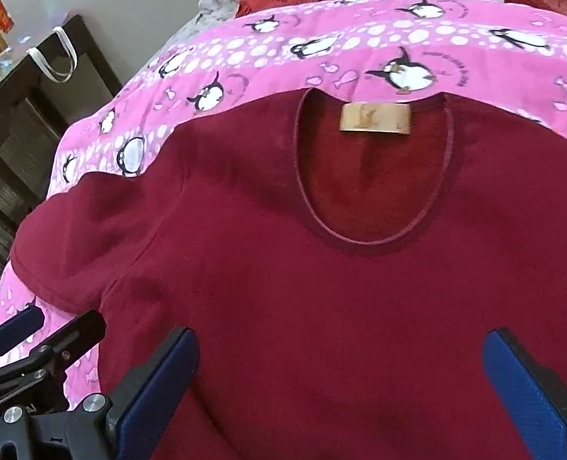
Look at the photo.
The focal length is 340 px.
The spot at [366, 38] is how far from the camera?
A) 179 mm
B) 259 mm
B
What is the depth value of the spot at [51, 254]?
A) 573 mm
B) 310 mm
B
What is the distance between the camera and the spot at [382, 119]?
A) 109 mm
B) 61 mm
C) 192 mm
C
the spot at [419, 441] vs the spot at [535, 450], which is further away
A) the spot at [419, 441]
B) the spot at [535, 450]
A
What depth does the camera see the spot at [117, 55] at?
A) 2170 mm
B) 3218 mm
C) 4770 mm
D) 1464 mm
D
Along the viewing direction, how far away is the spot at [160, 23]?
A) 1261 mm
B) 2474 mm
A
